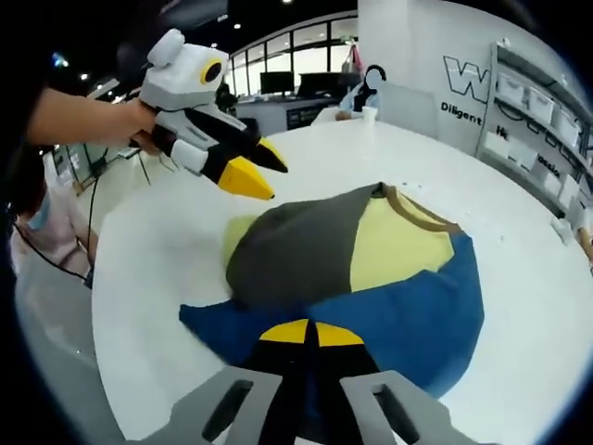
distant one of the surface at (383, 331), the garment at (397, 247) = garment at (397, 247)
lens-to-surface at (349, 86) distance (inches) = 74
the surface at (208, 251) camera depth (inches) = 9
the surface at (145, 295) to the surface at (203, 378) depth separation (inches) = 2
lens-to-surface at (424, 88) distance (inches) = 60
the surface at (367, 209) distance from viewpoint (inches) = 11
